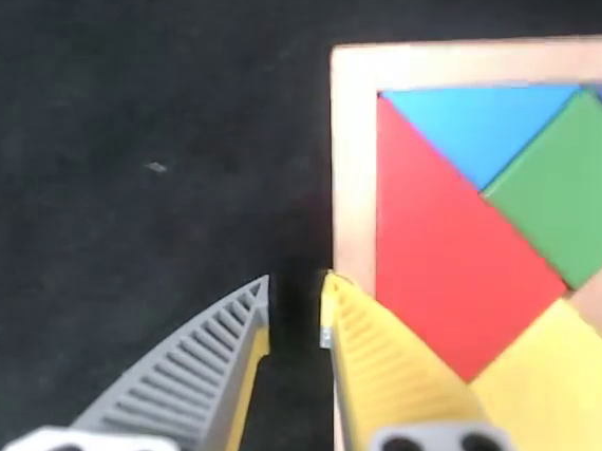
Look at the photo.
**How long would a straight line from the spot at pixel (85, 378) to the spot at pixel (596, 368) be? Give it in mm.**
Roughly 137mm.

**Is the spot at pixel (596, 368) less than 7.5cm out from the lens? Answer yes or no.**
no

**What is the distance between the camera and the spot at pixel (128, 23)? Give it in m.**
Close to 0.118m.

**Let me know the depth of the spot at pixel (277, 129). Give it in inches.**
Maybe 4.8in.

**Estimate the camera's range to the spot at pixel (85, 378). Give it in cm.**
13.2cm, roughly.

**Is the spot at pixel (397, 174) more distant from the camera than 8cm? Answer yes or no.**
yes

